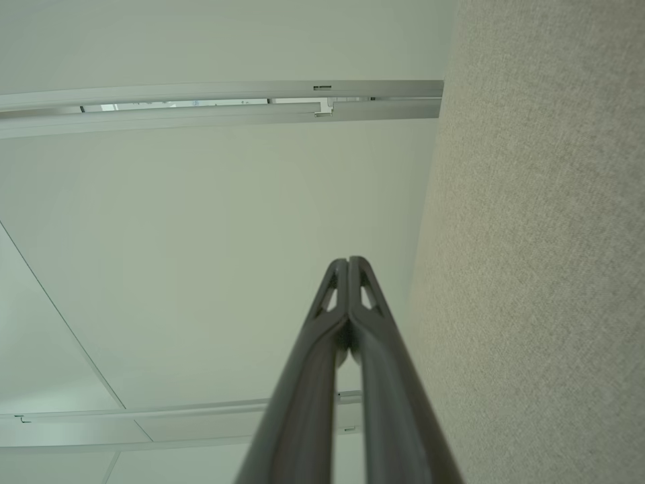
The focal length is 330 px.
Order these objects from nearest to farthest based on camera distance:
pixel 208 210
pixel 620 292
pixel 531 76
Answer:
pixel 620 292 → pixel 531 76 → pixel 208 210

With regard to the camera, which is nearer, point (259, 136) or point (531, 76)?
point (531, 76)

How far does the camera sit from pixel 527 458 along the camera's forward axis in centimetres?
20.0

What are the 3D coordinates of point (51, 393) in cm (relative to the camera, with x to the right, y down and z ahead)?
(-63.8, 35.7, 77.7)

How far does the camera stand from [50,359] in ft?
2.416

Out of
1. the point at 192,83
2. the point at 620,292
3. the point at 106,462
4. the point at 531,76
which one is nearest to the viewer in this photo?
the point at 620,292

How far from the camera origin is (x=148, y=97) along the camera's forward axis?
1.620 ft

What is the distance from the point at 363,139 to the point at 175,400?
0.806m

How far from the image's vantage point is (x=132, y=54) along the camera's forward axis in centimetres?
51.7

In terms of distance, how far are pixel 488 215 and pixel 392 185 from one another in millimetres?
400

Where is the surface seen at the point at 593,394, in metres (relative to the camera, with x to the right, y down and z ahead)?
(0.128, 0.072, 0.146)

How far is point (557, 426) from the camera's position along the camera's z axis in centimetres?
17.0

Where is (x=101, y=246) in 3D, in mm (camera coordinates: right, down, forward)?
(-401, 8, 607)

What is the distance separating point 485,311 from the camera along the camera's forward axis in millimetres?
249

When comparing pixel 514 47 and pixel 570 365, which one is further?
pixel 514 47

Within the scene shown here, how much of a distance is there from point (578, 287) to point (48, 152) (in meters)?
0.721

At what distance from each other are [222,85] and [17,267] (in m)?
0.541

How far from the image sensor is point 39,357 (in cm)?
72.9

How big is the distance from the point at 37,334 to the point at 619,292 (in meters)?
0.943

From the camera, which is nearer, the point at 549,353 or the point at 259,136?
the point at 549,353

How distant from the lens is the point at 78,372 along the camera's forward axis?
75.2 centimetres

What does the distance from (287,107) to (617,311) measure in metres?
0.470

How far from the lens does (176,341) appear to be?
713 millimetres
